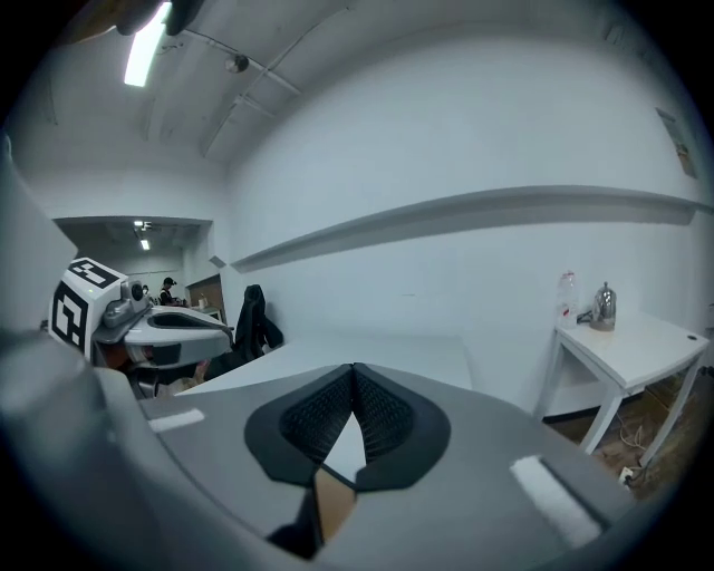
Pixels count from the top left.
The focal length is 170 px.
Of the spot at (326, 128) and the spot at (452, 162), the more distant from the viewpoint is the spot at (326, 128).
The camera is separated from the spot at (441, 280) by 0.96m.
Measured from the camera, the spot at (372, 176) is 0.96m away.
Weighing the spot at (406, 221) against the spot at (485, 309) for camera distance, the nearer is the spot at (485, 309).
